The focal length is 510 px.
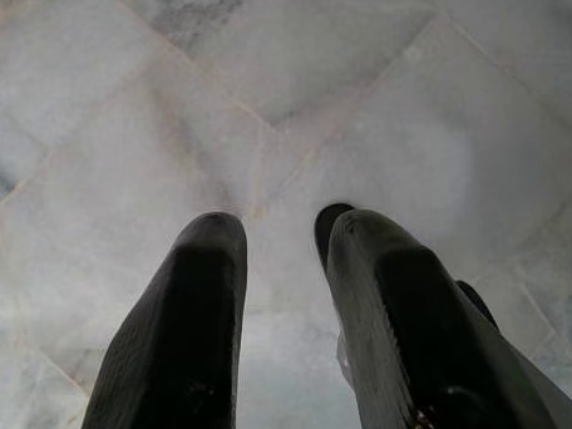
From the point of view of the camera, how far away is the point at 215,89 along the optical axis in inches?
26.66

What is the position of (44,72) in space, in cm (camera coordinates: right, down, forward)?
(-34.6, -20.4, 70.0)

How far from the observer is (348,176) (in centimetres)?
66.8

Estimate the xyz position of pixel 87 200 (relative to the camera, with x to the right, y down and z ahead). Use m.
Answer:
(-0.281, -0.020, 0.705)

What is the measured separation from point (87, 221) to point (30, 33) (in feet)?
0.933

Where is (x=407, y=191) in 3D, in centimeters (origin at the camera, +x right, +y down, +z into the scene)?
(15.3, -3.0, 66.3)

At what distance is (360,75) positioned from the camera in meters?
0.659

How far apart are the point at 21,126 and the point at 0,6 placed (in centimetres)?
17.9

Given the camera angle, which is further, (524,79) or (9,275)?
(9,275)

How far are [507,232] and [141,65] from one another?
1.731 ft

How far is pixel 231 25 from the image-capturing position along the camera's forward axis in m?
0.671

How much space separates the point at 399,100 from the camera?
0.656 metres

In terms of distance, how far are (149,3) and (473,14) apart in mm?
424

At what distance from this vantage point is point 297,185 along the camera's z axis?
0.674 m

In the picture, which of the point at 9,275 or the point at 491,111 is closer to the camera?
the point at 491,111

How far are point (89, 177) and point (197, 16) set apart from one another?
0.880 feet

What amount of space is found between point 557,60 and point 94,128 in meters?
0.607

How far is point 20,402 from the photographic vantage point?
2.425ft

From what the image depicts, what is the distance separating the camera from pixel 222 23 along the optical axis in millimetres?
672

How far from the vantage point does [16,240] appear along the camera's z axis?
28.38 inches
